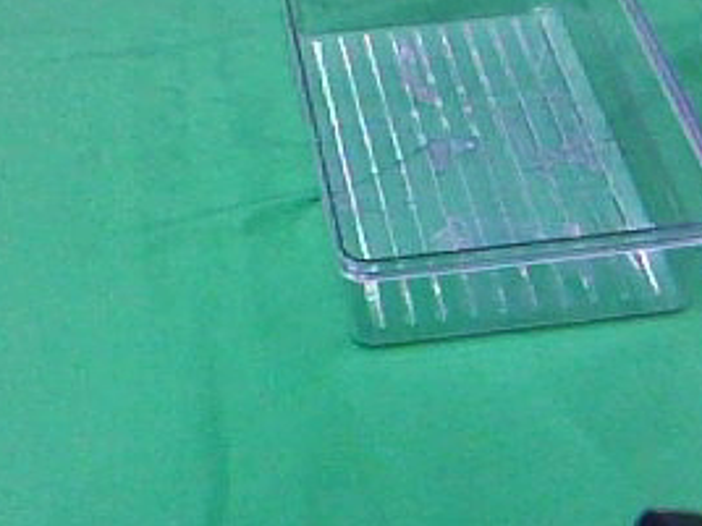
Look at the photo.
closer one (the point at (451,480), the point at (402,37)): The point at (451,480).
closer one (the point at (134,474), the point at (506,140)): The point at (134,474).
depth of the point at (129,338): 17.7in.
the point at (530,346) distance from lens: 17.7in.
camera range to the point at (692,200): 17.9in.
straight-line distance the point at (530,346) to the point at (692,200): 3.0in.
